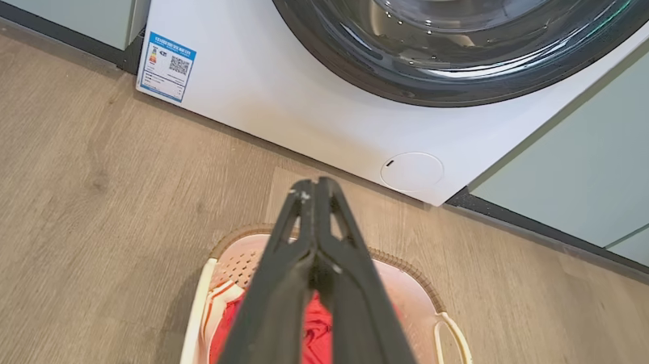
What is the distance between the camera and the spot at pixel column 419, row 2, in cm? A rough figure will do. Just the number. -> 48
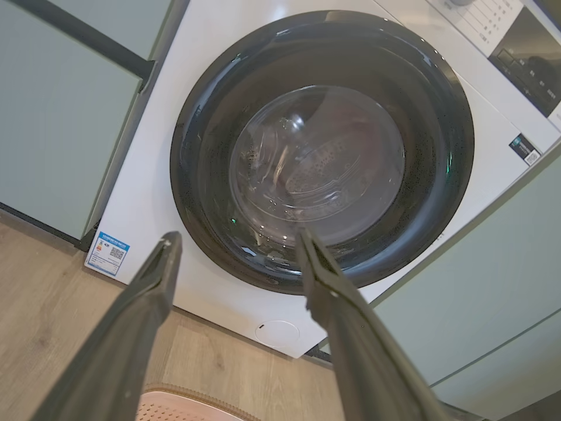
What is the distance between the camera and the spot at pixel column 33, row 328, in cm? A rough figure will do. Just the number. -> 48
